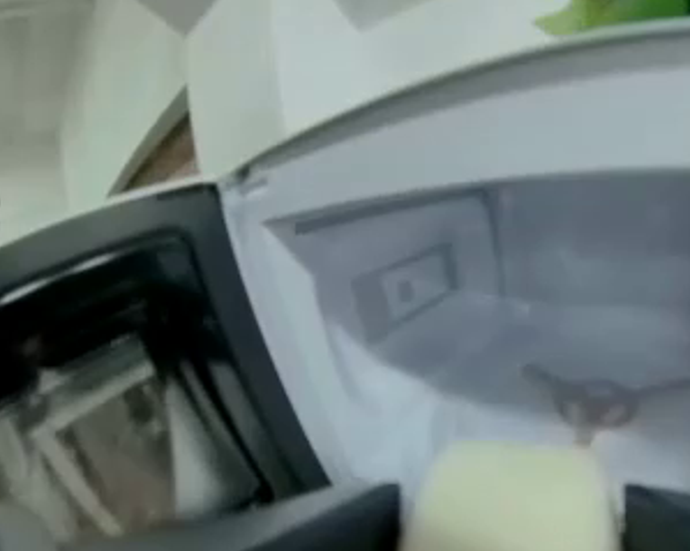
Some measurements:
Q1. Could you estimate how far pixel x=462, y=97 is from the camera?
A1. In this image, the depth of pixel x=462, y=97 is roughly 3.6 inches.

Q2. Could you estimate how far pixel x=601, y=515 is from the camera?
A2. In this image, the depth of pixel x=601, y=515 is roughly 2.1 inches.

Q3. Could you estimate how far pixel x=234, y=494 is from the camera?
A3. In this image, the depth of pixel x=234, y=494 is roughly 8.7 inches.

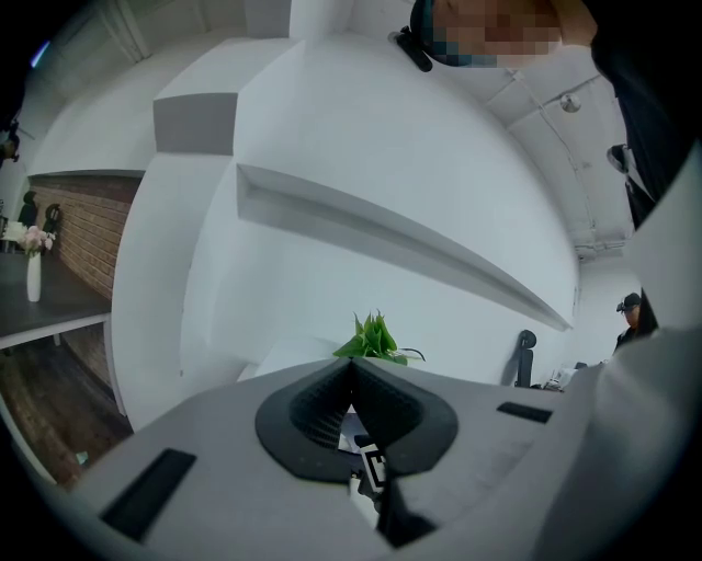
Q4. Could you estimate how far pixel x=291, y=152 is from the camera?
A4. In this image, the depth of pixel x=291, y=152 is roughly 18.3 inches.

Q5. Could you estimate how far pixel x=414, y=327 is from the camera?
A5. In this image, the depth of pixel x=414, y=327 is roughly 29.7 inches.

Q6. Could you estimate how far pixel x=498, y=213 is from the camera?
A6. In this image, the depth of pixel x=498, y=213 is roughly 28.5 inches.

